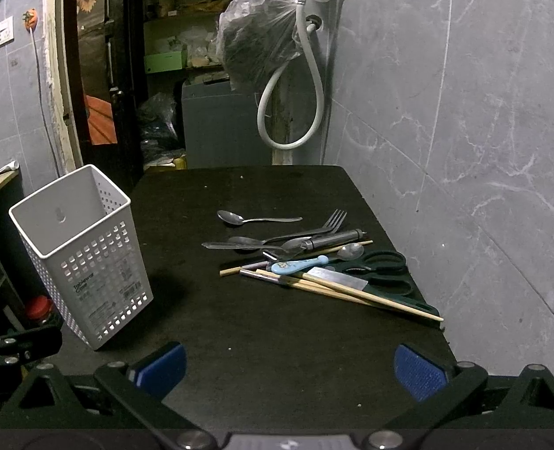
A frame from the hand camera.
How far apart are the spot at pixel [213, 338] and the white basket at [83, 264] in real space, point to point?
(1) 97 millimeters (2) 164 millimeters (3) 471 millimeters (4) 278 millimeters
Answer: (2) 164 millimeters
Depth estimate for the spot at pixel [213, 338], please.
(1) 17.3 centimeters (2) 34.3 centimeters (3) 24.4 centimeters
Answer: (2) 34.3 centimeters
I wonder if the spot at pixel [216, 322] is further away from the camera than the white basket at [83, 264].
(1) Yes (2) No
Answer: (1) Yes
